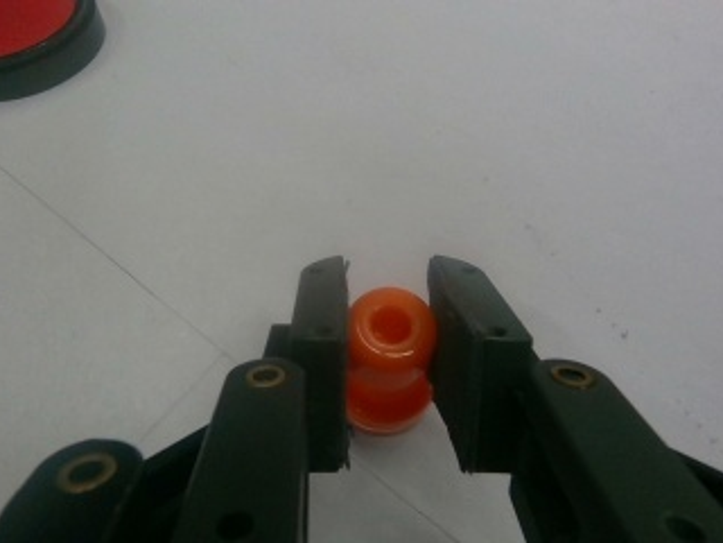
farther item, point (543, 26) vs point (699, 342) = point (543, 26)
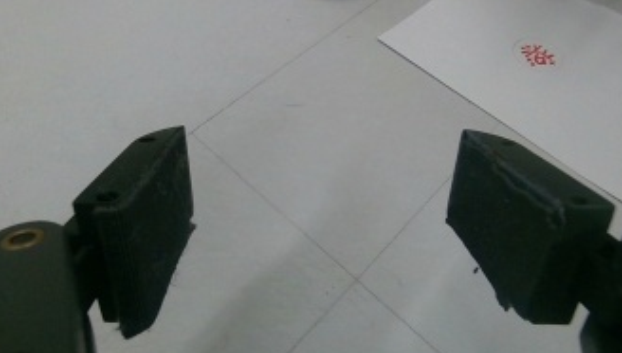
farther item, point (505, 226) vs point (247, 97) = point (247, 97)
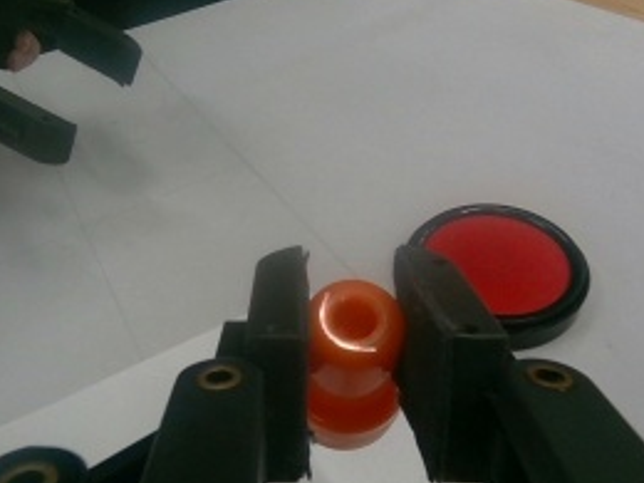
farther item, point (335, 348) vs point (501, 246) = point (501, 246)
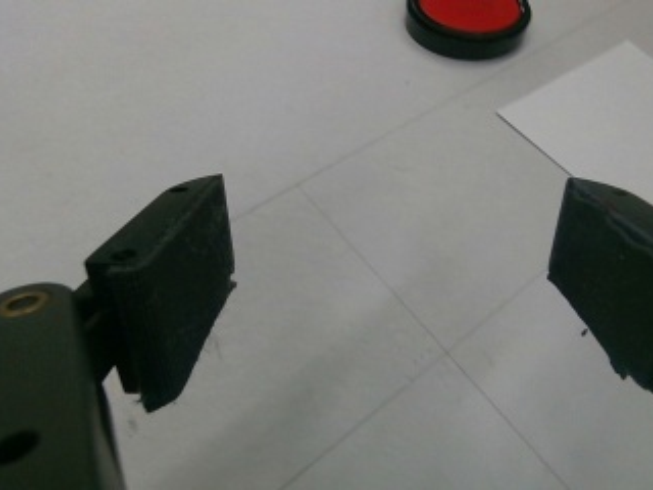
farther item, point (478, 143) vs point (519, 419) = point (478, 143)
